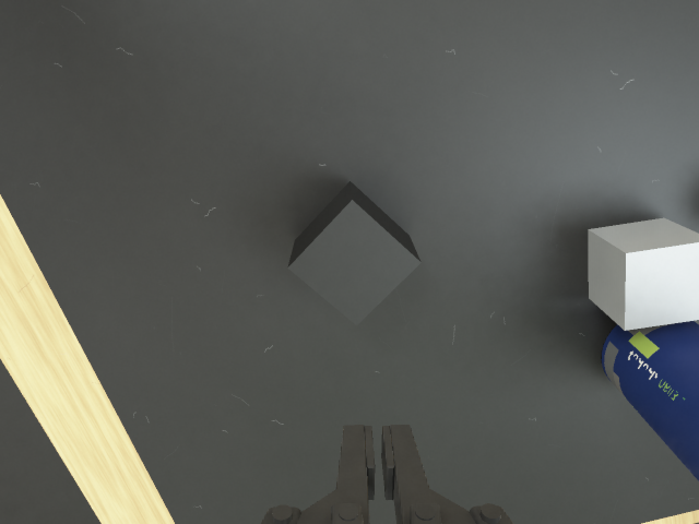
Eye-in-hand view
Query: Give the depth of the cube seen at (644, 273) relative to the camera. Give it in cm.
Result: 24.5
Query: Give the depth of the spot at (40, 110) relative to the camera. Give it in cm.
Result: 25.4
Query: Give the depth of the spot at (377, 430) relative to the camera. Give it in cm.
Result: 31.7
Query: Give the depth of the spot at (32, 440) relative to the camera. Give it in cm.
Result: 139.3
Query: Give the depth of the spot at (614, 99) relative to the camera. Give it in cm.
Result: 25.8
Query: Give the depth of the spot at (509, 260) relative to the camera. Give it in cm.
Result: 28.4
Query: Depth to the spot at (369, 409), please. Give it in cm.
Result: 31.3
Query: Tell me how far into the scene the spot at (79, 454) sits, measured from the camera. Give it in cm.
Result: 32.0
